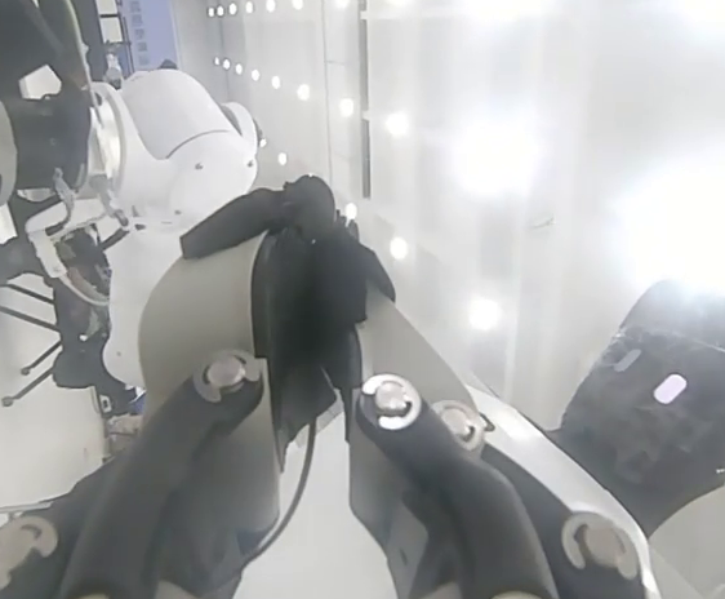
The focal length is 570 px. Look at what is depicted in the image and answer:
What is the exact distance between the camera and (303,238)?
0.132 m

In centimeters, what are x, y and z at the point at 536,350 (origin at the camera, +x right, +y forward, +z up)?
(130.2, 457.4, -35.7)

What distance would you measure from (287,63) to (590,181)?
184.12 inches

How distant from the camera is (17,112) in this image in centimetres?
28.5

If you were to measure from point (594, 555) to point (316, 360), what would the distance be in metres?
0.069

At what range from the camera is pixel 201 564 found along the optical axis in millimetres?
89

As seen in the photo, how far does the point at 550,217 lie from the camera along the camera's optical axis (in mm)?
3812

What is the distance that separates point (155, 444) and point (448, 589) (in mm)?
45

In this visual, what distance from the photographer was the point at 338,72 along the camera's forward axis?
601.5 centimetres

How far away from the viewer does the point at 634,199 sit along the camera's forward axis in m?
3.080

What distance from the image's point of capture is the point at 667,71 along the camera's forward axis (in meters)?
2.757

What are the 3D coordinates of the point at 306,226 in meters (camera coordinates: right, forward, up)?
(-0.014, 0.134, 0.018)

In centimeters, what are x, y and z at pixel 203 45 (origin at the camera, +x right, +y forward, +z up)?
(-226.9, 763.3, 359.0)

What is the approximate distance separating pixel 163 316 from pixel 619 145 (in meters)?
3.425

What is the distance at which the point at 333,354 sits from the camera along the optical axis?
13.0 cm

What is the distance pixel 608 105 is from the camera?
3115 mm
